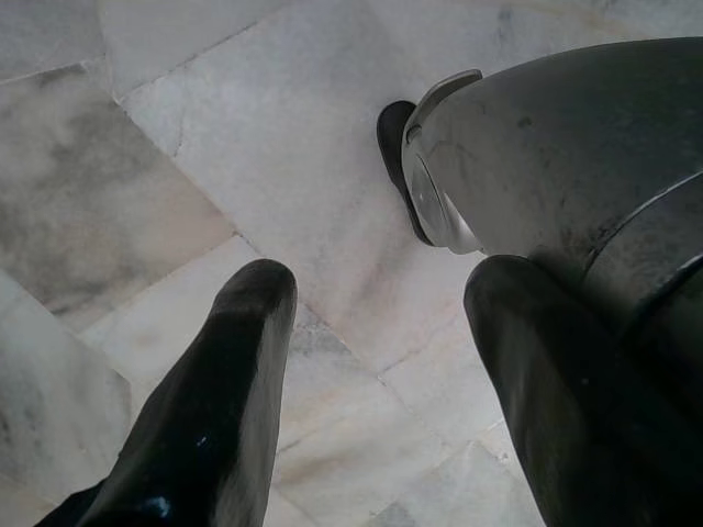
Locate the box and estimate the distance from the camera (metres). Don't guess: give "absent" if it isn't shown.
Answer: absent
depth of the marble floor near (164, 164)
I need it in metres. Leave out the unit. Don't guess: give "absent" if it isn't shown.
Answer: 0.585
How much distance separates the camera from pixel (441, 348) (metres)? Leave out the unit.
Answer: 0.650
